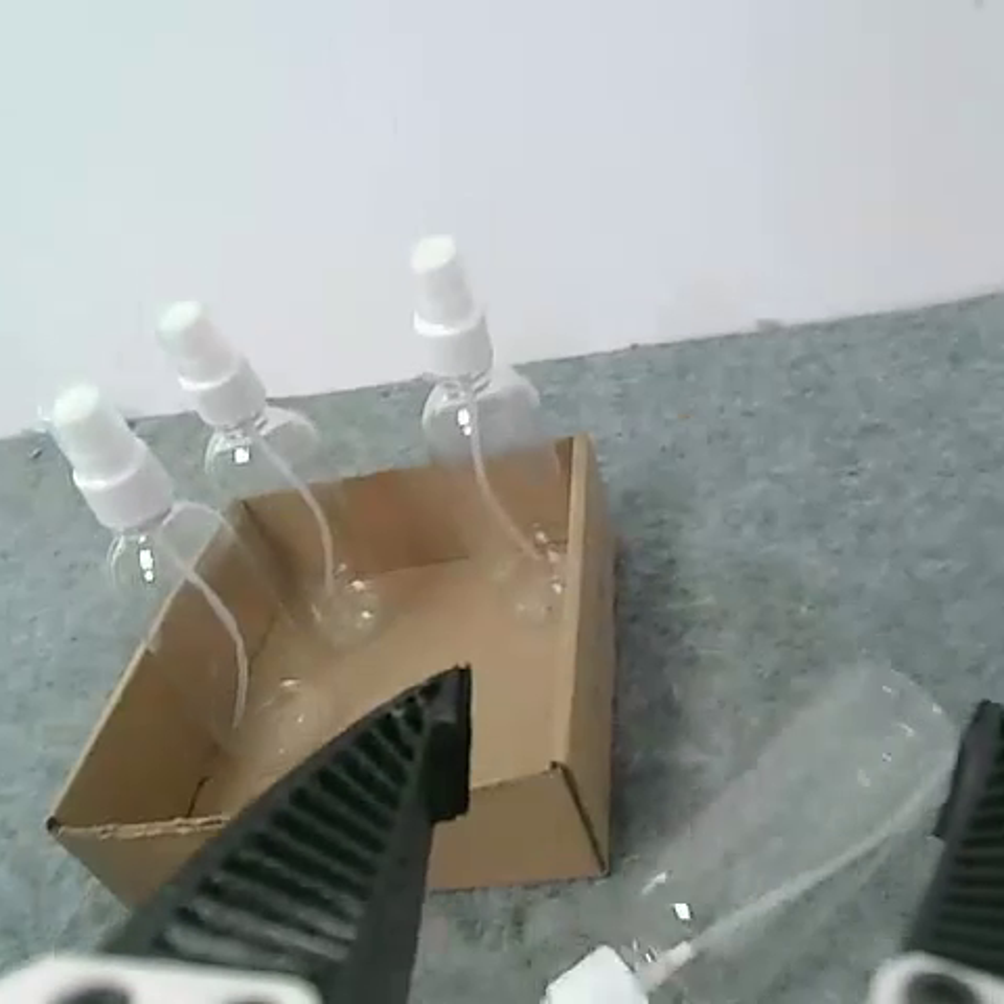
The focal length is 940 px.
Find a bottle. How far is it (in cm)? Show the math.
Pixel: (260, 448)
Edge pixels: (232, 498), (319, 433)
Size in the image = √((319 − 232)² + (498 − 433)²) = 109 px
Real size ≈ 4.5 cm
Distance from the camera = focal length × real size ÷ size in the image = 940 × 4.5 ÷ 109 = 38.8 cm
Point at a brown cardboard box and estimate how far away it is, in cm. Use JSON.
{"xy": [149, 789], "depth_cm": 36.2}
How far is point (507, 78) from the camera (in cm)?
48.3
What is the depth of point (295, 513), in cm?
39.4
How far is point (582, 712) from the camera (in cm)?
32.0
